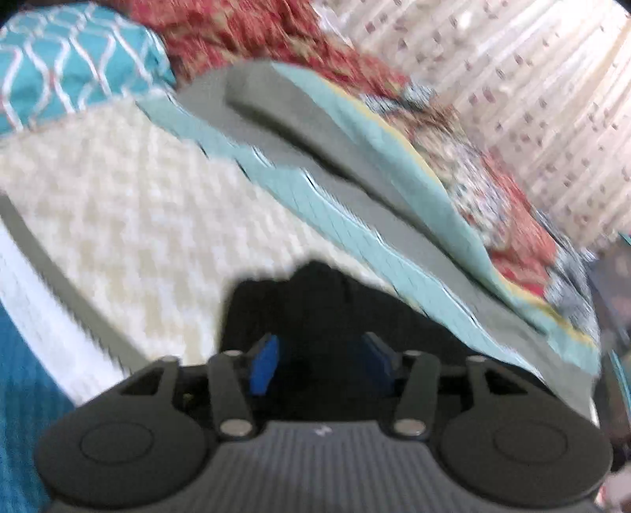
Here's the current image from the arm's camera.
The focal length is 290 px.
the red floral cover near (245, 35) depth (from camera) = 47.5 centimetres
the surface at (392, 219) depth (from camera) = 47.5 centimetres
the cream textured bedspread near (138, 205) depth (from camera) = 22.8 centimetres
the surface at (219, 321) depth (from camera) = 20.5 centimetres
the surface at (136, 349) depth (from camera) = 15.6 centimetres
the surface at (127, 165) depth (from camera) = 25.1 centimetres
